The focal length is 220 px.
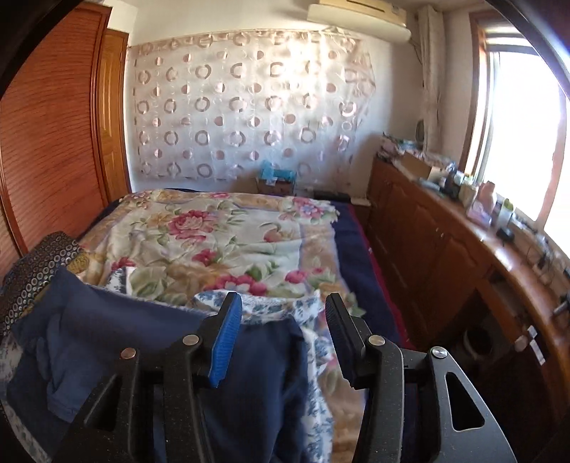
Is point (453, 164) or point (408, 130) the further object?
point (408, 130)

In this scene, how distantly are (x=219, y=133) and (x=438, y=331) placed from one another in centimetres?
214.1

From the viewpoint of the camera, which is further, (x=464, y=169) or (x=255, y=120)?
(x=255, y=120)

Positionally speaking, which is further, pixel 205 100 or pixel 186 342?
pixel 205 100

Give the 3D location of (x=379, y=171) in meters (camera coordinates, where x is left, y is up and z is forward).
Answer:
(-0.824, 0.638, 1.701)

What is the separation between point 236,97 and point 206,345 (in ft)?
6.41

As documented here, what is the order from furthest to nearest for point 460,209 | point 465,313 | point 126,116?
point 126,116
point 460,209
point 465,313

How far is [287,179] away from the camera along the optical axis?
173.9 cm

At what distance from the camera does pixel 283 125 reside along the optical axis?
1672mm

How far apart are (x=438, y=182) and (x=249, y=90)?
5.289ft

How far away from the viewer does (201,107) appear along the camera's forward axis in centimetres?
153.3

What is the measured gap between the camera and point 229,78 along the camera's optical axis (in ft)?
4.63

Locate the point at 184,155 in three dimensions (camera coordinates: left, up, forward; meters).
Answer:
(0.902, 0.820, 1.769)

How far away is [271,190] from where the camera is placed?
1728mm

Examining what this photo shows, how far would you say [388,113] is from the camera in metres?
1.57

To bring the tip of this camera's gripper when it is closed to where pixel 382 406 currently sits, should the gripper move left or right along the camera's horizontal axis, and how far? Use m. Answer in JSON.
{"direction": "right", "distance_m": 0.026}

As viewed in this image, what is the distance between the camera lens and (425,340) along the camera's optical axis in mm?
1034

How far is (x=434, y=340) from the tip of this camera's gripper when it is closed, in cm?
128.5

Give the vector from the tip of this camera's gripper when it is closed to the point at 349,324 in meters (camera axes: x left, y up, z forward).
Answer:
(-0.027, 0.003, -0.041)

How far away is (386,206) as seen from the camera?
5.246ft

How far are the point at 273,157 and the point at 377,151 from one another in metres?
0.96

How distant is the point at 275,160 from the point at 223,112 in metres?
0.63

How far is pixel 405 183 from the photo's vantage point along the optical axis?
4.354 feet

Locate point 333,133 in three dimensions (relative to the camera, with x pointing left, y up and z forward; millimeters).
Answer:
(-430, 959, 1693)

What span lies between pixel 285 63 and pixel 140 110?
4.503 feet

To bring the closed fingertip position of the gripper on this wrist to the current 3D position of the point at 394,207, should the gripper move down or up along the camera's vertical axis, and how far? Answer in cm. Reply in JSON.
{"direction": "up", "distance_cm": 32.2}

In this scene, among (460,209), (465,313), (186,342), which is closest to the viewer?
(186,342)
